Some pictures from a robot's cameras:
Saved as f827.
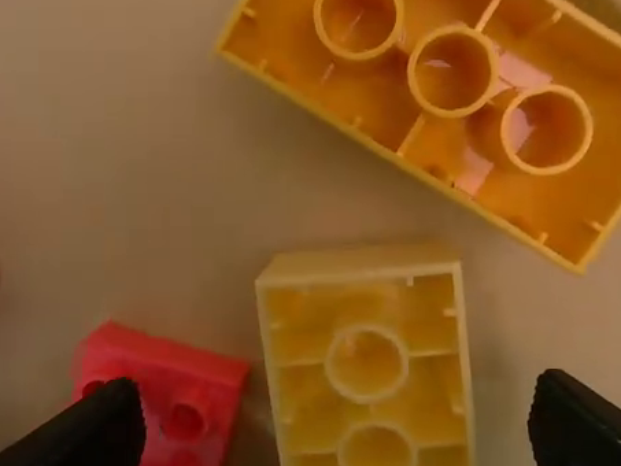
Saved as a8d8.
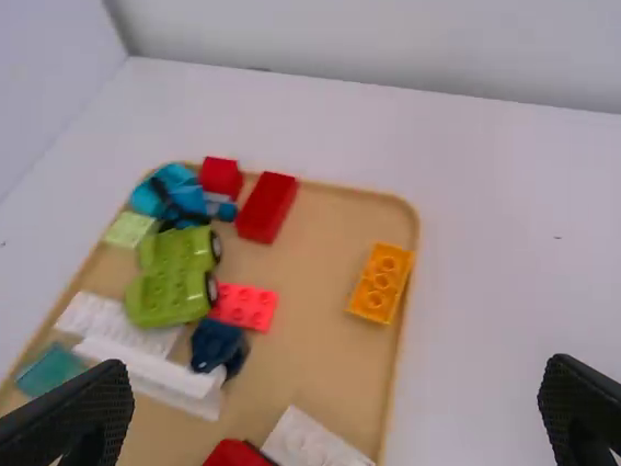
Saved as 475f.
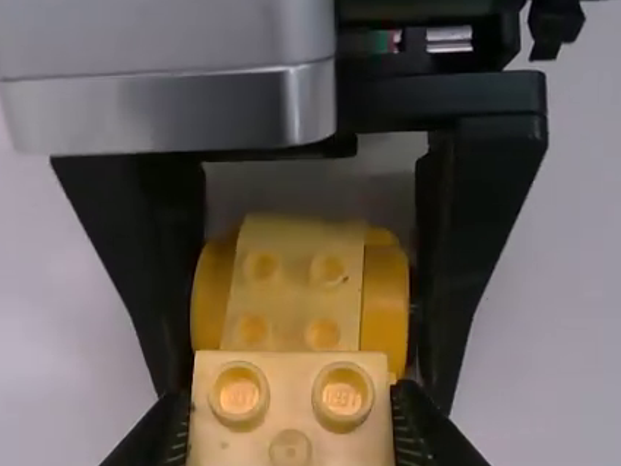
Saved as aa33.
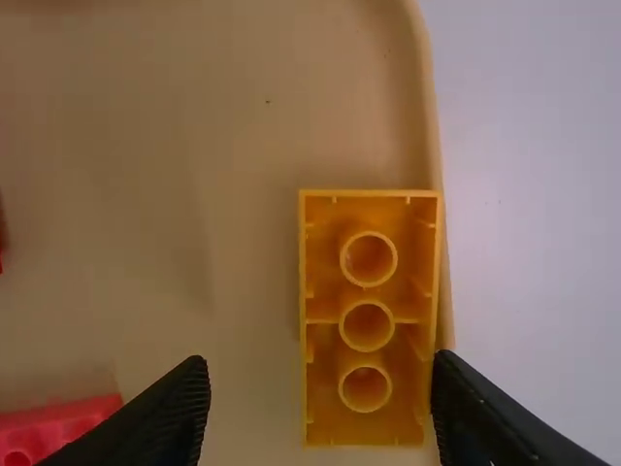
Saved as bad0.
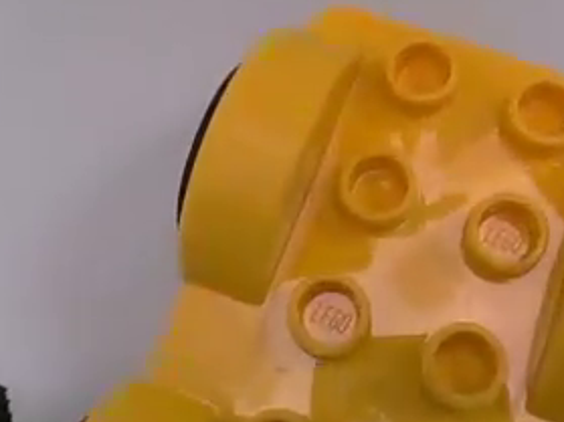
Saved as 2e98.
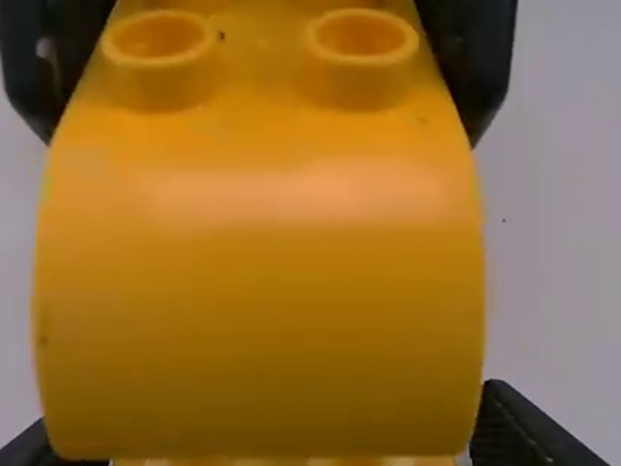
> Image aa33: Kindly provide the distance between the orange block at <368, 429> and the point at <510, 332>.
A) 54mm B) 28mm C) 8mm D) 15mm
A
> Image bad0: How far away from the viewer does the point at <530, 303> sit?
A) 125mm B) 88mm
B
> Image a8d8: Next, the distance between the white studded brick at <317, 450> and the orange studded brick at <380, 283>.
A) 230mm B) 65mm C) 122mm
C
